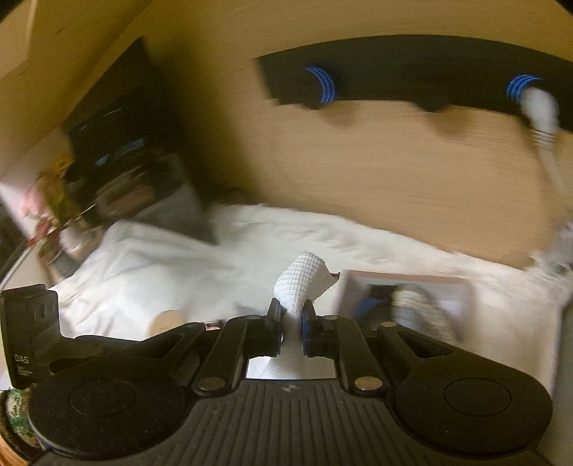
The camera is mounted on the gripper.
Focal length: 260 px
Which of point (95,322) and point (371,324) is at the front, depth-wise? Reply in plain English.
Should be point (371,324).
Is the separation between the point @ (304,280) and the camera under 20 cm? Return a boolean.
true
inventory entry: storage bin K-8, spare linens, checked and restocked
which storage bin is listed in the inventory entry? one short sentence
the storage bin listed is K-8.
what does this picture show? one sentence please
a black gripper holds a thin white textured item above a white fluffy covering, with an open box of folded-looking items behind it.
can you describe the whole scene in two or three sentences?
a black two-fingered gripper is in the foreground with something white and soft-looking between its tips. behind it, a white fluffy covering is spread out with an open, pale box holding grey, white and blue items. a tan wall with a long black bar is at the back, and there's a dark boxy object and some pink flowers on the left.
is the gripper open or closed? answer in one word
closed
